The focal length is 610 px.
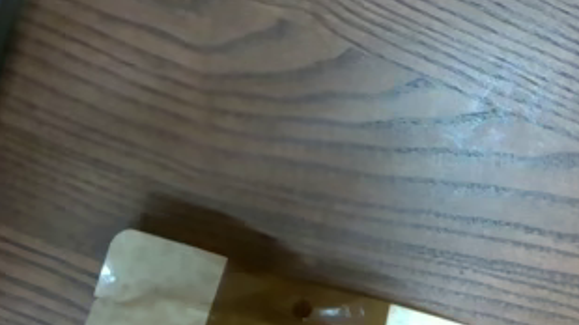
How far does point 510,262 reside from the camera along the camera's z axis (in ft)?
0.828

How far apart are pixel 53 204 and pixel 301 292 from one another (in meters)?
0.108

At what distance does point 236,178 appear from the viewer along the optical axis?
256 millimetres

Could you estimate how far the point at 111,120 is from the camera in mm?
257

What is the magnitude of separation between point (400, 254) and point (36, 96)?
0.162m

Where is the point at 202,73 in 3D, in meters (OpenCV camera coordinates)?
(-0.034, -0.036, 0.253)

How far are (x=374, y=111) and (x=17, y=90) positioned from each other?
0.144m

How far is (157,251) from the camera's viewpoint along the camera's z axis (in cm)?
24.0

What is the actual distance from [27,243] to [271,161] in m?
0.106

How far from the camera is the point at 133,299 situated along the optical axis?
237 millimetres

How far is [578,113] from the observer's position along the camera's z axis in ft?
0.799

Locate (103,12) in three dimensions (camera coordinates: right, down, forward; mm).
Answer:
(-73, -60, 253)

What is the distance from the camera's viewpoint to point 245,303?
236 mm

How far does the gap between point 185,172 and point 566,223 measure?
163 mm

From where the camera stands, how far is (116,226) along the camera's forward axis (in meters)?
0.262

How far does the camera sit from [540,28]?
9.50 inches

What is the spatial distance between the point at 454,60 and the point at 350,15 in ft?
0.154

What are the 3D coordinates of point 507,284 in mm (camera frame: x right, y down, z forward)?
(94, 53, 253)
